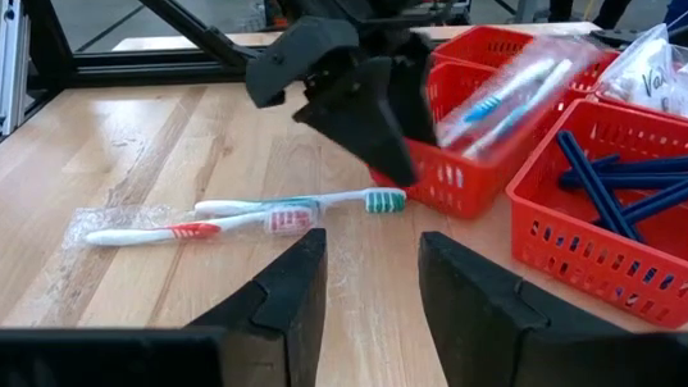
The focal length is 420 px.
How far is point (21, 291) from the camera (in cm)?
26.0
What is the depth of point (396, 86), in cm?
29.5
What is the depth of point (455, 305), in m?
0.080
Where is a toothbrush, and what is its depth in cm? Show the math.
Location: (286, 221)
Endpoints: (88, 234), (316, 218)
Span in pixels = sqrt((316 - 88)**2 + (234 - 218)**2) = 229 px
True span ~ 16.2 cm
Depth = focal length * true span / span in pixels = 420 * 16.2 / 229 = 29.7 cm
